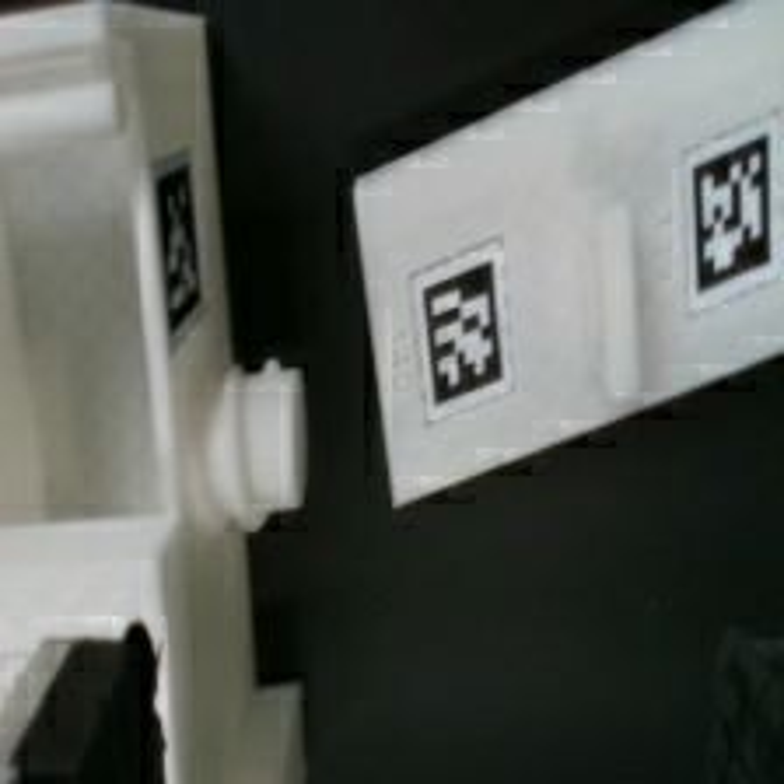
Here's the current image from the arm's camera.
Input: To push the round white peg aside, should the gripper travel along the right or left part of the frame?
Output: left
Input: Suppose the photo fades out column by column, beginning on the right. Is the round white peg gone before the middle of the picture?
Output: no
